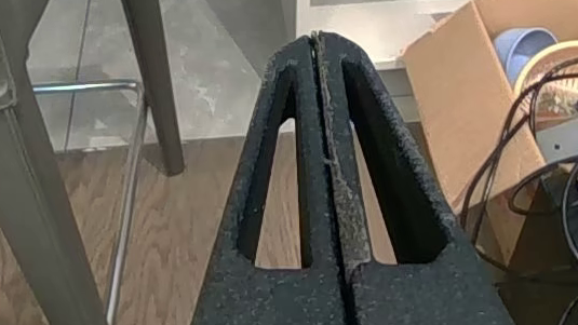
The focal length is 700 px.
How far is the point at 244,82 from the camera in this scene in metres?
1.125

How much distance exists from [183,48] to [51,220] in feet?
2.570

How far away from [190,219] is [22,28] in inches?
23.91

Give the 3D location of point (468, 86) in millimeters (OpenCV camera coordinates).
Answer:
(215, -92, 840)

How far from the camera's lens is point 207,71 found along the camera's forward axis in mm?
1140

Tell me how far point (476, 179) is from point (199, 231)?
1.231 ft

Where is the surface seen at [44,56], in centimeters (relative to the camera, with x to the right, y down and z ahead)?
(-42.5, -18.3, 117.4)

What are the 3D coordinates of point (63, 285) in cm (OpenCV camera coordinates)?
(-15.4, 8.3, 47.6)

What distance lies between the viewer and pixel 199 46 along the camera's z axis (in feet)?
3.877

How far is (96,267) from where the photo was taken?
900mm

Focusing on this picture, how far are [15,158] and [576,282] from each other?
49.3 cm

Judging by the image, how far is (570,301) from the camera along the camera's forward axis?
2.153 feet

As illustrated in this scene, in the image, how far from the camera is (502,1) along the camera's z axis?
91.8cm

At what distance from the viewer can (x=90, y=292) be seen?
50.9 cm

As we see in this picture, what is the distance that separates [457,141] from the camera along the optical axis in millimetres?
817

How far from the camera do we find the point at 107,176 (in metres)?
0.995

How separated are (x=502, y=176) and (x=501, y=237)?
0.270 ft

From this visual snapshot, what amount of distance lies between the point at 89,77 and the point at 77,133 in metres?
0.129
